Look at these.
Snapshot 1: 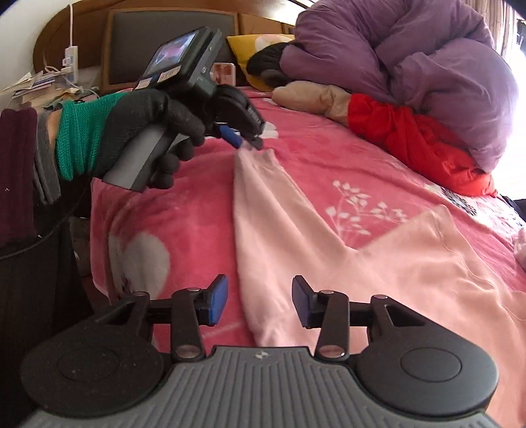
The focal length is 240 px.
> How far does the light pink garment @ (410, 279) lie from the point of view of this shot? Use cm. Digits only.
23.0
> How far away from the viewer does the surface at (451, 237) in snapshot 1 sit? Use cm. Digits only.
29.5
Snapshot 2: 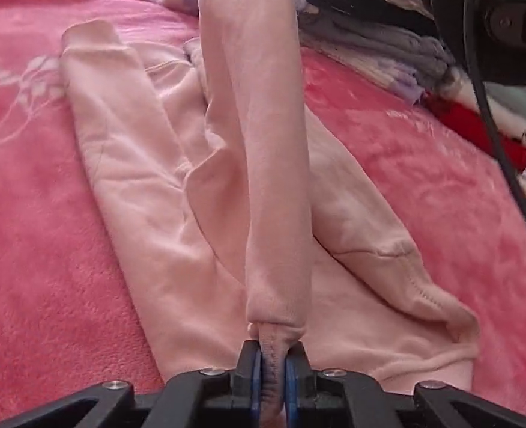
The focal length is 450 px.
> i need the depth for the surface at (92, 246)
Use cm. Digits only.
18.4
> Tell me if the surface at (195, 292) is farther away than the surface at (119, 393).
yep
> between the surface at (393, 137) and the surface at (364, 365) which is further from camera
surface at (393, 137)
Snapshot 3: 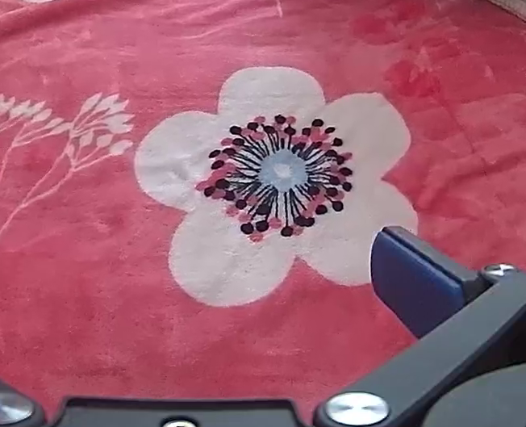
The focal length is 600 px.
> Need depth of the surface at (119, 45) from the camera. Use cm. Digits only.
51.9
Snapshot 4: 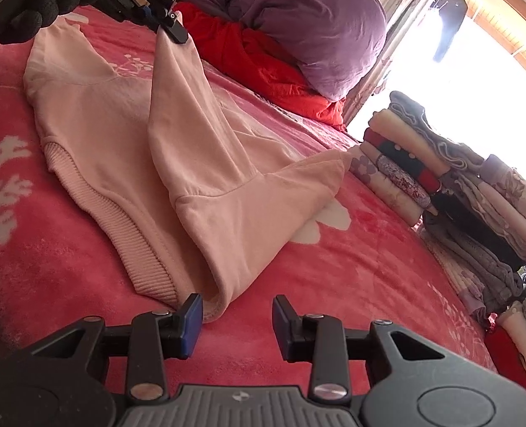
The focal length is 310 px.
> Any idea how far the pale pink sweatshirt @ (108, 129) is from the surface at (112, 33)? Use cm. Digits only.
40.5
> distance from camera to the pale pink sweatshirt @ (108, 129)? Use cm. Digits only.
23.8
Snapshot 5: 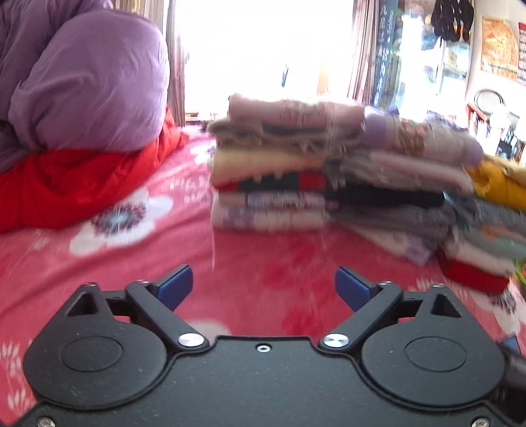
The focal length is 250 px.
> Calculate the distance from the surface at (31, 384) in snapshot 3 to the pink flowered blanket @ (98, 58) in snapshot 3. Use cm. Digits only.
30.8
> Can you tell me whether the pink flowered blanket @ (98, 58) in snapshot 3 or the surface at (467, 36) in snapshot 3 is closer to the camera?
pink flowered blanket @ (98, 58) in snapshot 3
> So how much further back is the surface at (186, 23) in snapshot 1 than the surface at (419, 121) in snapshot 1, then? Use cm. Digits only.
19.3
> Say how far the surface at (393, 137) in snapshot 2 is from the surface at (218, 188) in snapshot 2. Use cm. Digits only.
30.5
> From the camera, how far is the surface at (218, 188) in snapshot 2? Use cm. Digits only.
21.9
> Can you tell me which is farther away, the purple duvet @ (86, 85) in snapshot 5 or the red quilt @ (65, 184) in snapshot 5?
red quilt
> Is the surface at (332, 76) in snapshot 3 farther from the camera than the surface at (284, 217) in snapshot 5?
yep
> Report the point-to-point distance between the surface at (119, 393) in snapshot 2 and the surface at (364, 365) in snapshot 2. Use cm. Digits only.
13.2
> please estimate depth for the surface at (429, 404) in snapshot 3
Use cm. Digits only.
7.3
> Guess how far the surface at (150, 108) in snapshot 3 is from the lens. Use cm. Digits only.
46.3
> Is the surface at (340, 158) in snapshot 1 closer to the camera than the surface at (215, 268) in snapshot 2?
nope
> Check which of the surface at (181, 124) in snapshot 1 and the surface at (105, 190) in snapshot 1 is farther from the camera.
surface at (105, 190) in snapshot 1
